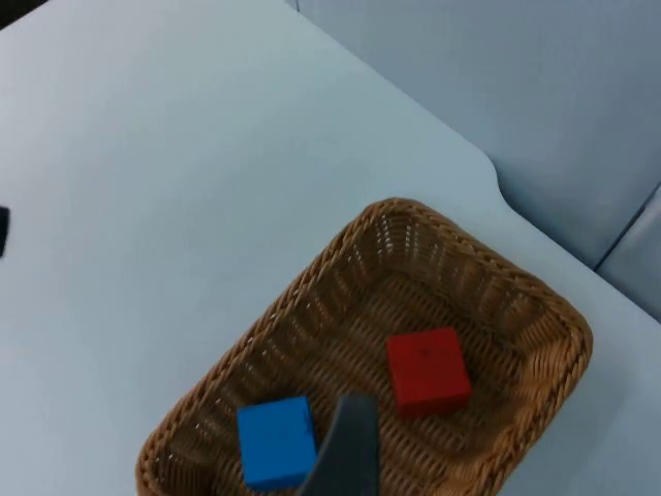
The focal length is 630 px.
Of point (332, 233) and the blue cube at (276, 443), the lower depth value goes to the blue cube at (276, 443).
Of the red cube at (429, 370) and point (434, 39), the lower depth value goes to the red cube at (429, 370).
Of point (399, 342) and point (283, 85), the lower depth value goes to point (399, 342).
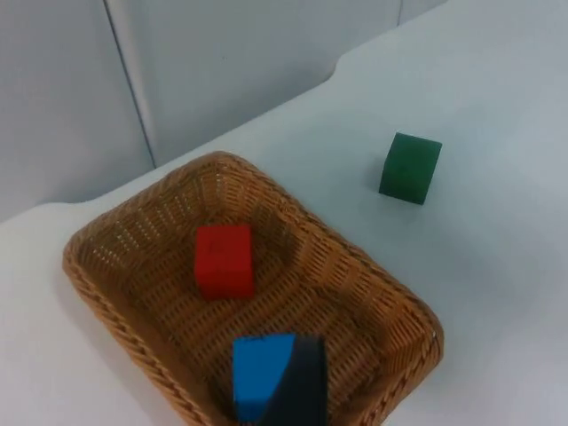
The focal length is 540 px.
Of the red cube at (223, 259) and the blue cube at (256, 374), the lower depth value goes to the blue cube.
Of point (375, 111) and point (451, 325), the lower depth value goes to point (451, 325).
Of point (416, 158) and the basket at (358, 252), the lower depth value goes to the basket at (358, 252).
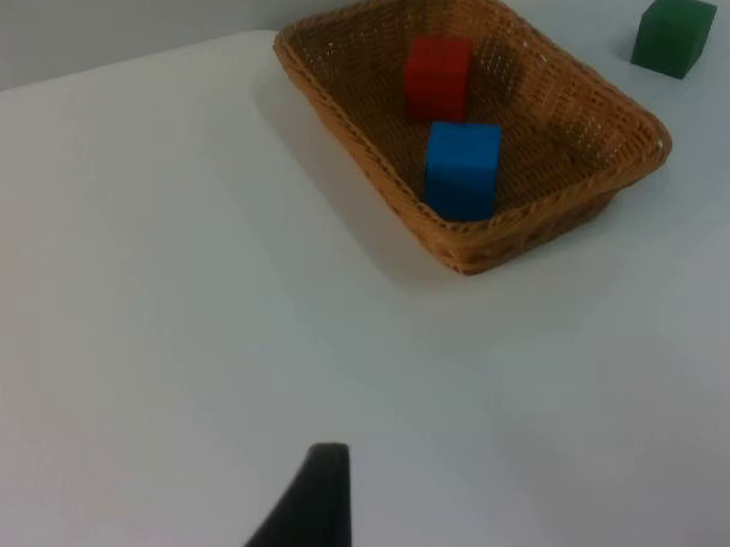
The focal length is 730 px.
Of the blue cube at (462, 169) and the red cube at (437, 76), the lower depth value goes to the blue cube.
Of point (436, 163) and point (276, 156), the lower depth value goes to point (436, 163).
Of point (543, 175) and point (37, 350), the lower depth value goes to point (37, 350).
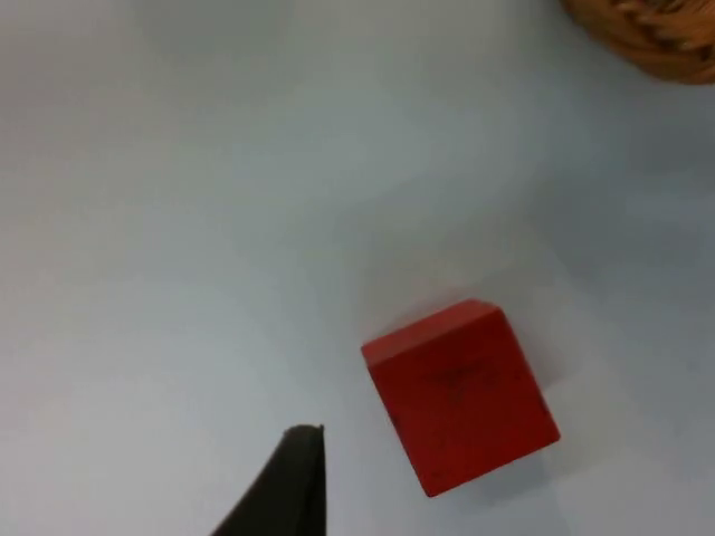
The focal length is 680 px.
Of point (612, 155) and the red wooden cube at (460, 393), the lower depth value goes to the red wooden cube at (460, 393).
Of point (94, 433) and point (436, 332), the lower depth value goes to point (436, 332).
